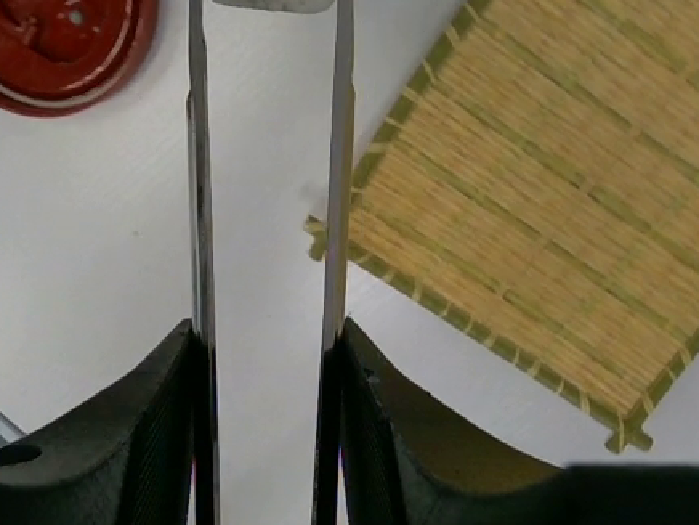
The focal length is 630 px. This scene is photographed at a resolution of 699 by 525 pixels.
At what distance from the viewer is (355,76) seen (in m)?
0.314

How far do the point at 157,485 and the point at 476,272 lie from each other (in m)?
0.277

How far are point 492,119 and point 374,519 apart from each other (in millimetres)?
257

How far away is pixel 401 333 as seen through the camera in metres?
0.364

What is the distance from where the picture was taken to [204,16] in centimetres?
30.2

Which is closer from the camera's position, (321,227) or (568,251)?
(321,227)

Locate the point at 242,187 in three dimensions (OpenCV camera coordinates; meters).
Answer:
(-0.057, -0.041, 0.333)

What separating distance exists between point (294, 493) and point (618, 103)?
293 millimetres

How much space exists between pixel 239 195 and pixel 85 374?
0.500 feet

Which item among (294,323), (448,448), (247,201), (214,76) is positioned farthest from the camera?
(294,323)

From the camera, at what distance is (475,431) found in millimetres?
90

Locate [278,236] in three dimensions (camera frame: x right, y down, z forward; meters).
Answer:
(-0.039, -0.014, 0.343)

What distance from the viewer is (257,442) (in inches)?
15.36

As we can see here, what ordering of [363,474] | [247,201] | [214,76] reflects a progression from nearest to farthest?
[363,474] < [214,76] < [247,201]

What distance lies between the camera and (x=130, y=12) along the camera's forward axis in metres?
0.292

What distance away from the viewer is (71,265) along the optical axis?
0.348m

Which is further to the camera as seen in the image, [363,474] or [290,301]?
[290,301]

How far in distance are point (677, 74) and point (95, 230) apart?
30.8 centimetres

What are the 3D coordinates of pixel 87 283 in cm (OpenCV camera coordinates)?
(-15.2, 1.2, 35.2)

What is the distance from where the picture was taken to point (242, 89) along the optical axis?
0.315 m

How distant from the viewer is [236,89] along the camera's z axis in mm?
315

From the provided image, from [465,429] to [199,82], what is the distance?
0.864ft

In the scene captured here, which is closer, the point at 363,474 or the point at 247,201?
the point at 363,474
